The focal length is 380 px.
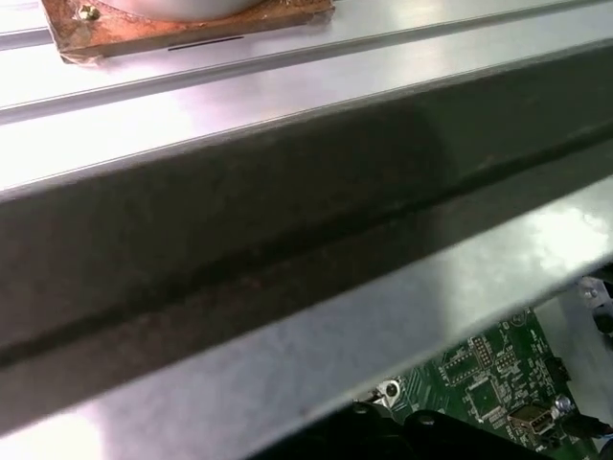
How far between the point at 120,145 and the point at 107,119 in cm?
1.5

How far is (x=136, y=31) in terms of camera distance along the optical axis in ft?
0.644

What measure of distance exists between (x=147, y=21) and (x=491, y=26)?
23.5cm

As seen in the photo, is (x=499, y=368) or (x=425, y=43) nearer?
(x=499, y=368)

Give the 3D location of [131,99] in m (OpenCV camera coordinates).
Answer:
(-0.091, -0.071, 0.198)

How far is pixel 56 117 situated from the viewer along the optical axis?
186 millimetres

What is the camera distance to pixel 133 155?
0.192m

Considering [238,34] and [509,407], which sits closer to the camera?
[509,407]

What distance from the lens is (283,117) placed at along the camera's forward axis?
0.709ft

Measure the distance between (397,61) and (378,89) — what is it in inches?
1.05

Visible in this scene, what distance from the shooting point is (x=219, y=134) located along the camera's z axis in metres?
0.206

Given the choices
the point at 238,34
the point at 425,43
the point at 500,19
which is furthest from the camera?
the point at 500,19

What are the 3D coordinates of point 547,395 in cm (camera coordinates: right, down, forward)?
(12.8, 8.5, 19.8)

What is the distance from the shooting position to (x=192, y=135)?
20.2 centimetres

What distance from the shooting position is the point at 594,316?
9.20 inches

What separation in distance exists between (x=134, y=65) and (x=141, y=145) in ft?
0.148

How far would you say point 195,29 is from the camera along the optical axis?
206 millimetres

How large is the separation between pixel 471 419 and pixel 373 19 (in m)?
0.242

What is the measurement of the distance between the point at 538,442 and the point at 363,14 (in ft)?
0.875

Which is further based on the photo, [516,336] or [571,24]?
[571,24]

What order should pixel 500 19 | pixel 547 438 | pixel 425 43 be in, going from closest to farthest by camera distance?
pixel 547 438, pixel 425 43, pixel 500 19

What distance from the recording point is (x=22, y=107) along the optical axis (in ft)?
0.599

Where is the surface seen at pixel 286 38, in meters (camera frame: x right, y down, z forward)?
(-0.011, -0.118, 0.228)
